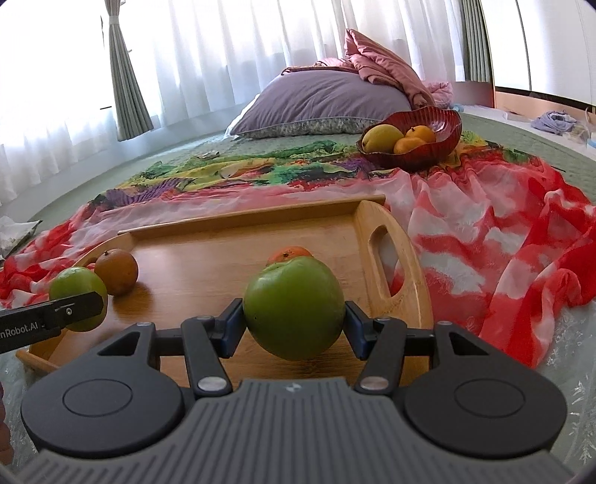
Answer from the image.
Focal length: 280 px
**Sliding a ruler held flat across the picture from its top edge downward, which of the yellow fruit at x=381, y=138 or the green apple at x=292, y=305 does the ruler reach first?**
the yellow fruit

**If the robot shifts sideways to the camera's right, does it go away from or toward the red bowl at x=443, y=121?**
toward

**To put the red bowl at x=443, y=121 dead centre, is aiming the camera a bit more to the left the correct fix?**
no

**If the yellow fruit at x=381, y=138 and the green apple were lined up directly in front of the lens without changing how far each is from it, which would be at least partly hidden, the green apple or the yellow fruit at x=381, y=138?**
the yellow fruit

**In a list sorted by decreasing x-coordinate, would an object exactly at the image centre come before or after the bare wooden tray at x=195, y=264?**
before

